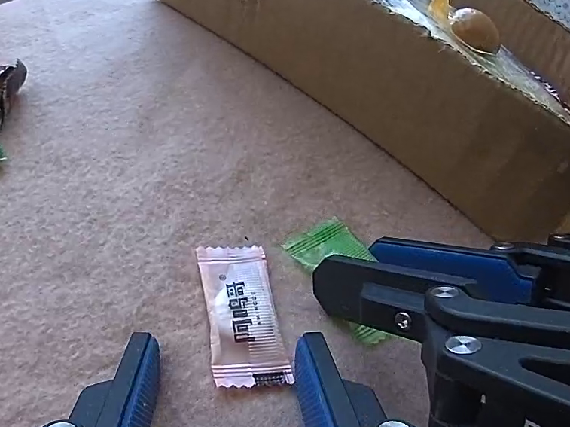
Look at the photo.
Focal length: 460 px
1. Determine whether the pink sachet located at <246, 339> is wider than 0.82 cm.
Yes.
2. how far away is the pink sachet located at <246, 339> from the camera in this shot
The depth is 12.8 cm.
